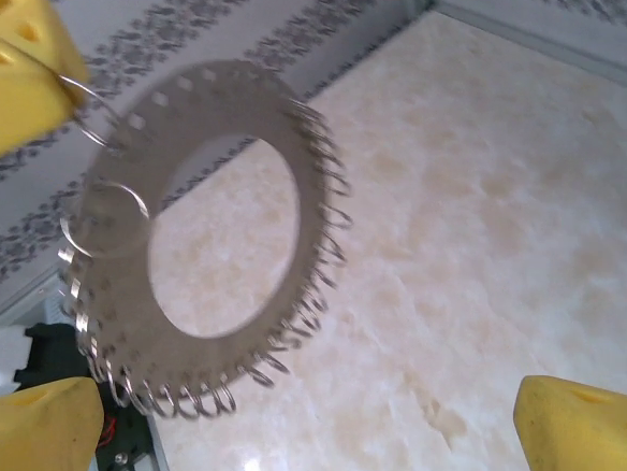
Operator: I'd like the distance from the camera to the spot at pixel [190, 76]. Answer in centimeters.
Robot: 13.0
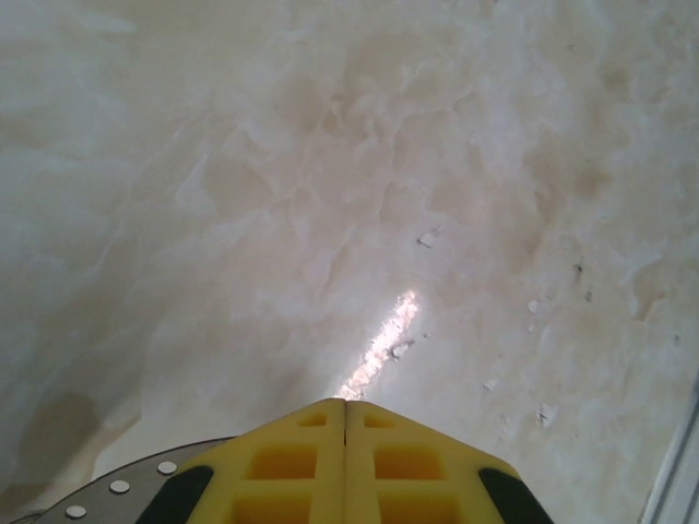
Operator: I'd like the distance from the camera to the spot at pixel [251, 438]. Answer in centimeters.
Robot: 7.4
